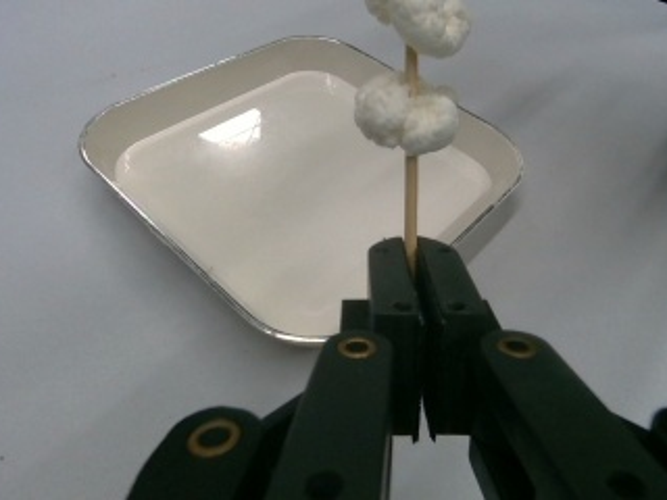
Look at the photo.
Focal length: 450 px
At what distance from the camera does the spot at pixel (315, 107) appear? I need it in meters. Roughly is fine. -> 0.24 m
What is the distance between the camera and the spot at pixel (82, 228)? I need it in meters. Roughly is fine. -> 0.18 m
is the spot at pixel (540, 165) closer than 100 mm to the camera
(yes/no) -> no
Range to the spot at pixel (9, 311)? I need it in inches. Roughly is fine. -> 6 in
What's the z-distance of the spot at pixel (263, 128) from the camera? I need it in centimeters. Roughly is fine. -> 23 cm
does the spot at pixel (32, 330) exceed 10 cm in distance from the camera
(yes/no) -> yes
